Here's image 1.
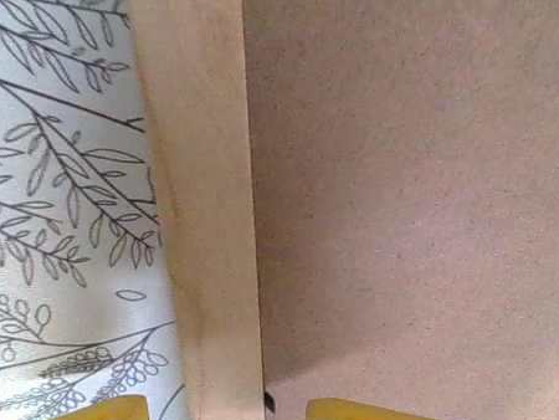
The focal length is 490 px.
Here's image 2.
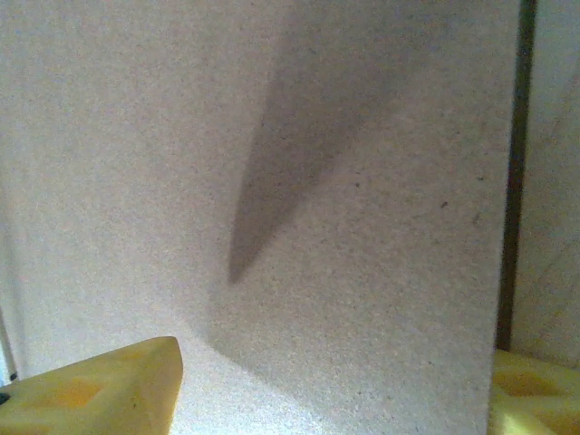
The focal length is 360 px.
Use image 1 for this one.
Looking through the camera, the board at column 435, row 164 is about 93 millimetres away.
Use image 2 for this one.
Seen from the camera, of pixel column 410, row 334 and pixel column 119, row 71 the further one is pixel column 119, row 71.
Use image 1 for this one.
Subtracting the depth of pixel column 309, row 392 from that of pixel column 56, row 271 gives -21 millimetres.
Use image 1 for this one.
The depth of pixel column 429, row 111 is 88 millimetres.
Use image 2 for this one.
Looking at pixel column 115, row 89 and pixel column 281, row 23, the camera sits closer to pixel column 281, row 23.
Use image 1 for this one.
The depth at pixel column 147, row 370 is 102 millimetres.
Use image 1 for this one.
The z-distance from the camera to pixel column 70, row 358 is 96 millimetres.
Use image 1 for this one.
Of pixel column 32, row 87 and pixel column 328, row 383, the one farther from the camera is pixel column 328, row 383.
